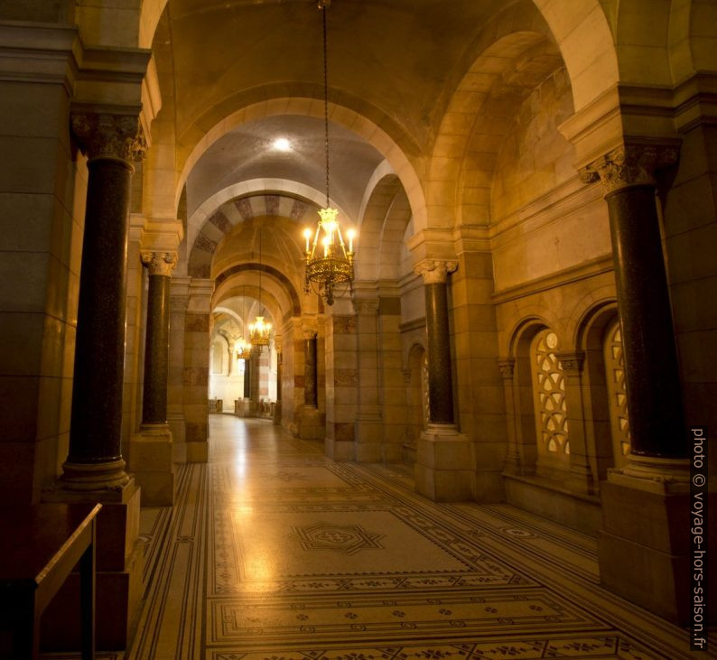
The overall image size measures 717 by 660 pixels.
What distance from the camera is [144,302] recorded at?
7.38 m

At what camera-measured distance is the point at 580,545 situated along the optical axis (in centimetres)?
486

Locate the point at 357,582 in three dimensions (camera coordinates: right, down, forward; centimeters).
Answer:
(-1, 197, 391)

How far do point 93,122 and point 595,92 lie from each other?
3861 mm

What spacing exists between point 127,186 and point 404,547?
396cm

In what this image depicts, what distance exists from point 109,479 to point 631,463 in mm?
3656

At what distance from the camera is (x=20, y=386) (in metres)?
2.93

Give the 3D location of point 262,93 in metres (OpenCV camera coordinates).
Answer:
(-1.41, -3.47, 7.36)

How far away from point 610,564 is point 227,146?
9560mm

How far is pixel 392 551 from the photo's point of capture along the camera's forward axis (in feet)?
15.5

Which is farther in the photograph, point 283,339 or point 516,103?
point 283,339

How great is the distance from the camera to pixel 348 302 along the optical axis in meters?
11.3

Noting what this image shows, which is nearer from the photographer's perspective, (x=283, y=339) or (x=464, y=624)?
(x=464, y=624)

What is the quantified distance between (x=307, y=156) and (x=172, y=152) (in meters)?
4.45

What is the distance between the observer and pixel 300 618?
3.28 meters

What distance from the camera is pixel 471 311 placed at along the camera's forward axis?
724 cm

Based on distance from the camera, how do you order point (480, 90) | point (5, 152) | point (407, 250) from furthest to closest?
1. point (407, 250)
2. point (480, 90)
3. point (5, 152)

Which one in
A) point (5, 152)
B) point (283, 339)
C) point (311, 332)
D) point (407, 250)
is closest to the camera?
point (5, 152)

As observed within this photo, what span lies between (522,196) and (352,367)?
5.48 metres

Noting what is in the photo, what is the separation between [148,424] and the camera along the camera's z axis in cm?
679

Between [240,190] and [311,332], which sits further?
[311,332]

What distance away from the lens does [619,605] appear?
11.4ft

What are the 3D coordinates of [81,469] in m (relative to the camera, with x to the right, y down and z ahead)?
(-1.69, 0.85, 3.07)
